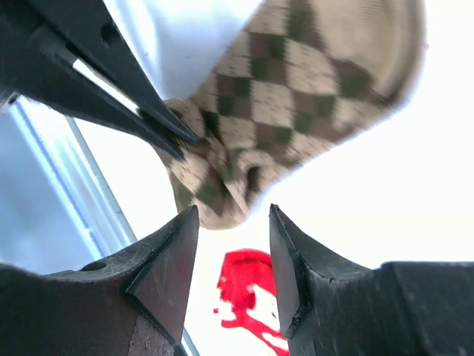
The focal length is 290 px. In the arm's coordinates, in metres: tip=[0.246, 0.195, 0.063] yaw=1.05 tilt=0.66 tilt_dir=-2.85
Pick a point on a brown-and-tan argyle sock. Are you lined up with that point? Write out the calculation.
Brown-and-tan argyle sock: at (315, 70)
Going straight down, the gripper lands at: (266, 182)
Error right in the image ≈ 0.024 m
Error up in the image ≈ 0.067 m
Image right, in the arm's axes = (cos(yaw), sin(yaw)) = (cos(1.05), sin(1.05)) = (0.498, 0.867)
Image up, in the arm's axes = (-sin(yaw), cos(yaw)) = (-0.867, 0.498)
Move = error right · image right + error up · image up = 0.024 · (0.498, 0.867) + 0.067 · (-0.867, 0.498) = (-0.046, 0.054) m
Target = tip + move = (0.246, 0.195) + (-0.046, 0.054) = (0.200, 0.249) m
Length of the move = √((-0.046)² + 0.054²) = 0.071 m
Lined up (within 0.02 m)? 0.071 ≥ 0.02, so no
